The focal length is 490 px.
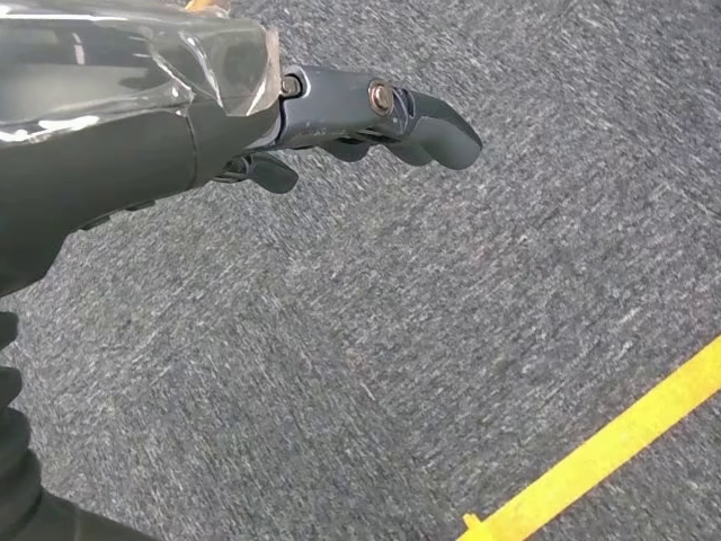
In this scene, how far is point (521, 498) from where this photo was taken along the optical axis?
1.799ft

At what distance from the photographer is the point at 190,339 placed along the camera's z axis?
700 mm

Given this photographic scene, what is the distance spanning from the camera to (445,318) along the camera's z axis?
23.82 inches

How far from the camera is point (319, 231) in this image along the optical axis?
672mm

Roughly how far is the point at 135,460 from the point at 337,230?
0.439m

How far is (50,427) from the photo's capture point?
745mm

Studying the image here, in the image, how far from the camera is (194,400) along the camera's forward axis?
2.240 ft

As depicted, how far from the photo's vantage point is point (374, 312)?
2.071 ft

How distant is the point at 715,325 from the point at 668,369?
68 millimetres

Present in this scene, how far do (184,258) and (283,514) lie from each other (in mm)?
384

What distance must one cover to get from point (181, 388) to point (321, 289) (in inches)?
9.86

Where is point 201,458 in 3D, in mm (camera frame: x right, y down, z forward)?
(-219, 258, 665)

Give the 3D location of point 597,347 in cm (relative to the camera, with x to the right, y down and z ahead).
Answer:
(26.9, 8.8, 55.1)

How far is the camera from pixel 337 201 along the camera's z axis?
0.672m

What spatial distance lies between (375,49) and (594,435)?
0.578 meters

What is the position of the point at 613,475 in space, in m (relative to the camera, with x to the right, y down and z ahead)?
(0.274, 0.222, 0.526)

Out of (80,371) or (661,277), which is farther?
(80,371)

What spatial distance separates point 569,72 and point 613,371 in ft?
1.216

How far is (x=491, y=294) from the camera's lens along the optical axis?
0.594 metres

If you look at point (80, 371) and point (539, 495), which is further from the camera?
point (80, 371)
